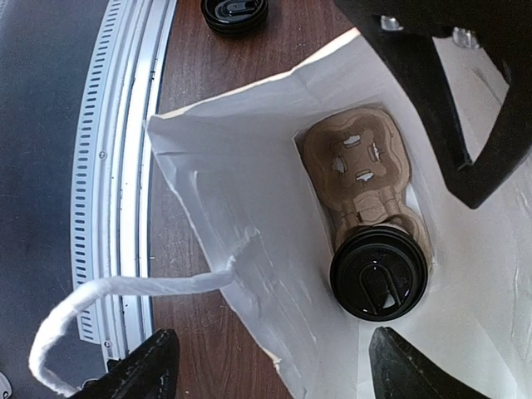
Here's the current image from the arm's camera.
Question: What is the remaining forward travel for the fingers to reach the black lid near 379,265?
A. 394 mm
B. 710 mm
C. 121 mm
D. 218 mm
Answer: C

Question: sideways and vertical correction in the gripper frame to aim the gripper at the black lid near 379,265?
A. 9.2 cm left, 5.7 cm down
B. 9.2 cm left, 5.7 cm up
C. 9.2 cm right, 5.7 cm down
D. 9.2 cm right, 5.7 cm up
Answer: C

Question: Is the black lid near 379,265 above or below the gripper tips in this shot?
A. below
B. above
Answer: B

